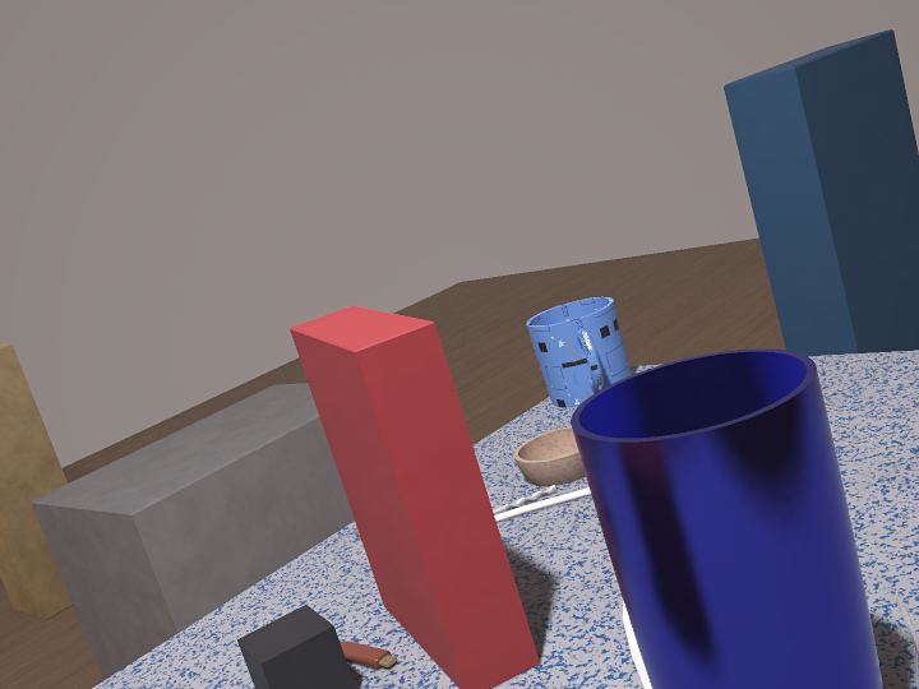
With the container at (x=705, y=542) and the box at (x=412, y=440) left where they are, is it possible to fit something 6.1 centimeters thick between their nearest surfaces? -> Yes.
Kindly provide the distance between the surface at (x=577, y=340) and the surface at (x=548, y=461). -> About 18.4 centimeters.
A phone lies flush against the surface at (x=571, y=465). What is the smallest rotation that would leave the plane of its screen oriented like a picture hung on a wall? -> About 10 degrees.
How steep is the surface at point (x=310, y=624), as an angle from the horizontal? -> About 0 degrees.
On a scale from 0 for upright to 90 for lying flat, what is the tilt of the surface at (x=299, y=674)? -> About 0 degrees.
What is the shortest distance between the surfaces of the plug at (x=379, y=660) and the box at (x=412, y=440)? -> About 1.5 centimeters.
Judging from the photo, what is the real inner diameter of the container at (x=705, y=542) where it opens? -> About 8.0 centimeters.
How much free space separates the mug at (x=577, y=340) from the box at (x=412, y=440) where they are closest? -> About 27.9 centimeters.
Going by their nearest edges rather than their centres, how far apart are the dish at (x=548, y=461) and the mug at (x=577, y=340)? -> About 8.8 centimeters.
